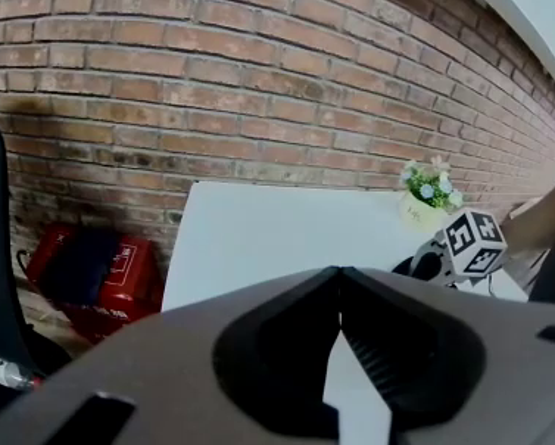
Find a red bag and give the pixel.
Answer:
(128, 286)

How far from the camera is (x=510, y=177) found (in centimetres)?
80.6

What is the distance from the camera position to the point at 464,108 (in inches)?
19.98

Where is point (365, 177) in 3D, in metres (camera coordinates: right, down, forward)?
(0.276, -0.135, 0.653)

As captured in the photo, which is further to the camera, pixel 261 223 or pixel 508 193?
pixel 508 193

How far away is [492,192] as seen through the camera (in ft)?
2.805

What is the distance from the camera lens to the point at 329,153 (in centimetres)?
58.0

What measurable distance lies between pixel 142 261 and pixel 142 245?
0.060 metres

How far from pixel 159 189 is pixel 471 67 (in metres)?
1.016

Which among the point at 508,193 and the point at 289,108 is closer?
the point at 289,108

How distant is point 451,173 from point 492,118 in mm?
290

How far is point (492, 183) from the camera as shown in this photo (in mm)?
803

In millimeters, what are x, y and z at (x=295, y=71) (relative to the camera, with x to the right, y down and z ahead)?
(26, -333, 421)

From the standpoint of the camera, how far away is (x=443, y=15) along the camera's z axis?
307 mm

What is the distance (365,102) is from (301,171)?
26.2cm

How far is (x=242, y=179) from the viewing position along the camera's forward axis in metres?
0.604

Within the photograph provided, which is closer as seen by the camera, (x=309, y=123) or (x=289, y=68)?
(x=289, y=68)

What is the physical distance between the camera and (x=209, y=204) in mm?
533
